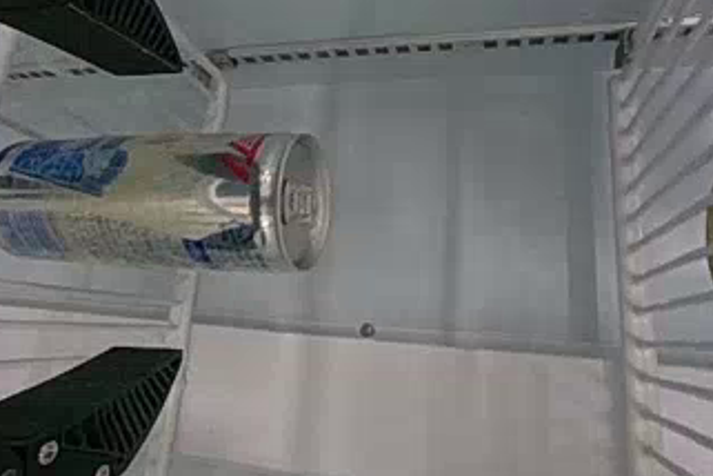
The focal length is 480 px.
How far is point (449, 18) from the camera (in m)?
0.29
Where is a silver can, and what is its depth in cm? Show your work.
Position in the image: (145, 203)
Opposite edges: (151, 262), (155, 133)
Size in pixels = sqrt((155 - 151)^2 + (262 - 133)^2) = 129 px
Physical size ≈ 4.8 cm
Depth = focal length * physical size / size in pixels = 480 * 4.8 / 129 = 17.9 cm
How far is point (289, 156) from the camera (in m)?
0.16
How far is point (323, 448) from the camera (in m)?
0.29
